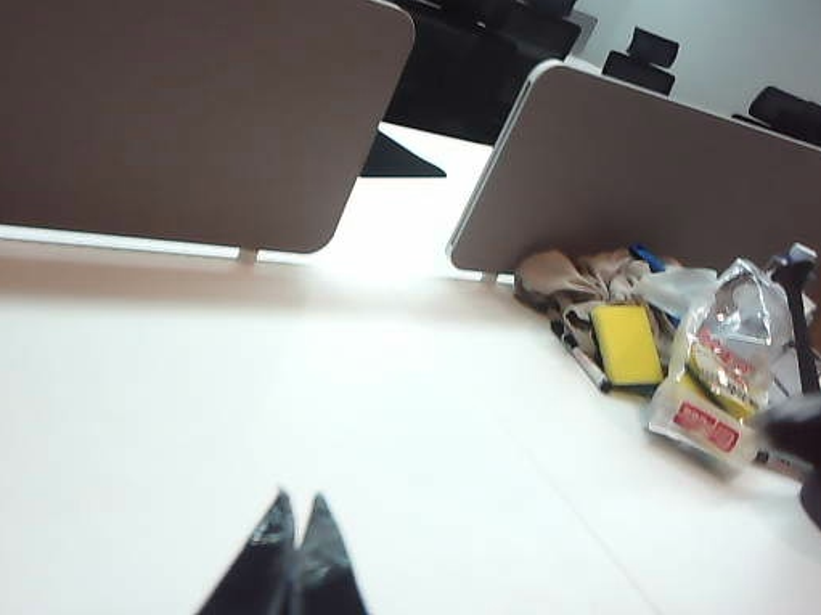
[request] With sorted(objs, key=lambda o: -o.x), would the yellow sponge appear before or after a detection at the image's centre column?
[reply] Before.
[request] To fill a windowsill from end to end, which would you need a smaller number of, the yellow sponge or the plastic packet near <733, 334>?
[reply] The plastic packet.
